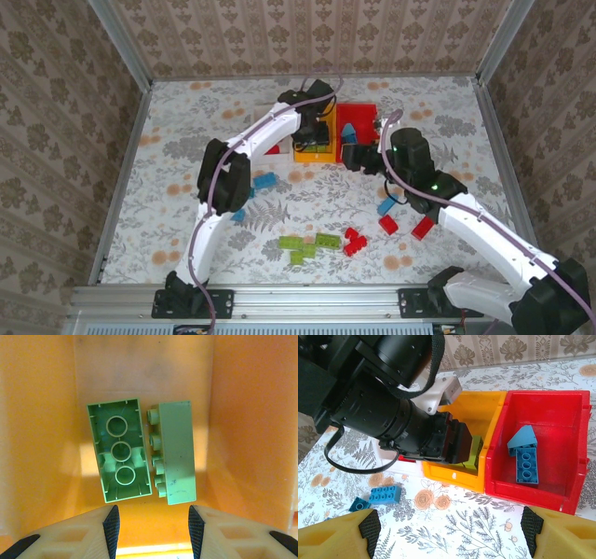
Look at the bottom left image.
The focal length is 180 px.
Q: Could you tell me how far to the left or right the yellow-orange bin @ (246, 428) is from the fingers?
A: Right: 5.1 centimeters.
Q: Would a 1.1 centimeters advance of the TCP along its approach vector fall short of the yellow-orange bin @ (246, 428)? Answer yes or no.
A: Yes.
